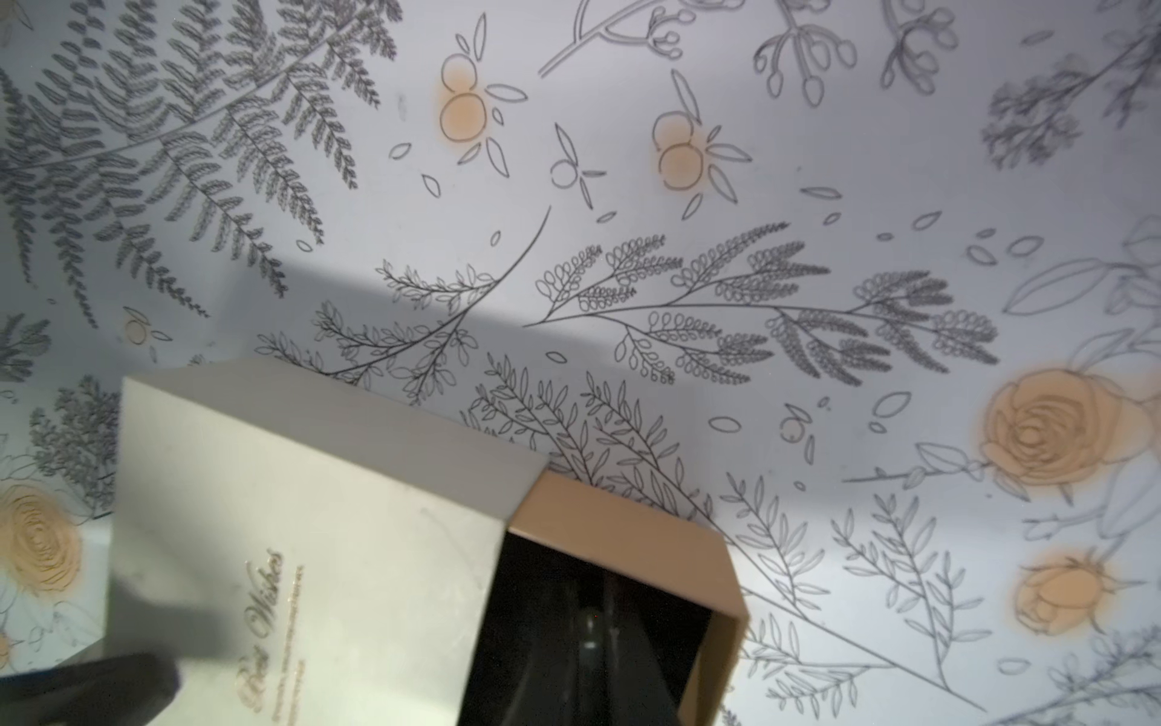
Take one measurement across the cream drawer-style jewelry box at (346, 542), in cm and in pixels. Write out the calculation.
True size: about 14.7 cm
Edge pixels: (112, 542), (722, 542)
Size in pixels = 722 - 112 = 610 px
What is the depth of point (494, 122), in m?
0.104
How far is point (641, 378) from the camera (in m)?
0.107
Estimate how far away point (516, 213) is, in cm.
10.6
